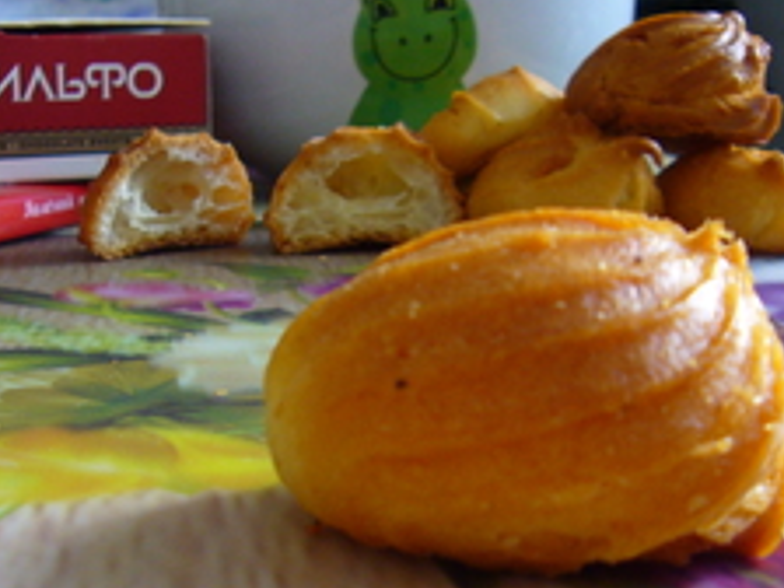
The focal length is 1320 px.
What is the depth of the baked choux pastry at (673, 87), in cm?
31.2
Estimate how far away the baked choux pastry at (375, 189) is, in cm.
29.9
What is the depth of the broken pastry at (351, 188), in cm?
29.9
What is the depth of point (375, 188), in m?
0.285
